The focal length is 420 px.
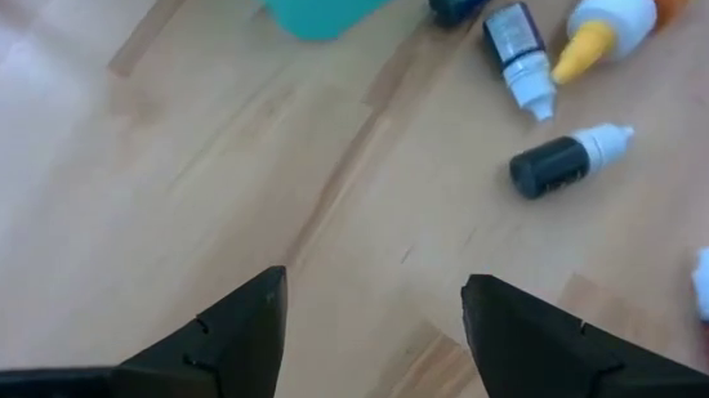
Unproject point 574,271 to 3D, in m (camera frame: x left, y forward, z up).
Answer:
(-0.087, 0.166, -0.029)

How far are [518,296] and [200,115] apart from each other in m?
0.150

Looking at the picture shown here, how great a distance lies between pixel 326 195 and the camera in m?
0.174

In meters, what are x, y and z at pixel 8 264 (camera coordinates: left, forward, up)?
(0.147, 0.169, -0.028)

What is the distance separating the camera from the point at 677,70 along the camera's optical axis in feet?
0.603

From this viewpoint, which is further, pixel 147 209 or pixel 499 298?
pixel 147 209

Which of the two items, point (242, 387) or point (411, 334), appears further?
point (411, 334)

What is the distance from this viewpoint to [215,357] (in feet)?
0.195

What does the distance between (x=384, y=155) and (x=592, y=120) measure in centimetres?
8.9

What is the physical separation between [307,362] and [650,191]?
0.155 meters

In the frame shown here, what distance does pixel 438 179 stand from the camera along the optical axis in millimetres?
175

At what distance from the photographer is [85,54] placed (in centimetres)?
18.9

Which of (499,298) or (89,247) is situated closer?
(499,298)

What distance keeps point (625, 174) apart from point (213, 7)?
7.65 inches

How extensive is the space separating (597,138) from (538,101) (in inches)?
1.03

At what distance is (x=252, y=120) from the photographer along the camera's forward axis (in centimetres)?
18.1

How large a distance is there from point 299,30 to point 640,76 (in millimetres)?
147

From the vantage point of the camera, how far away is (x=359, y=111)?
0.595 ft

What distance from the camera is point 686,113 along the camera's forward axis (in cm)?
18.0

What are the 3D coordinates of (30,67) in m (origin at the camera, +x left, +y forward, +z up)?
(0.150, 0.188, 0.061)

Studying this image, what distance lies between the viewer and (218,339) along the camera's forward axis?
6.5 cm
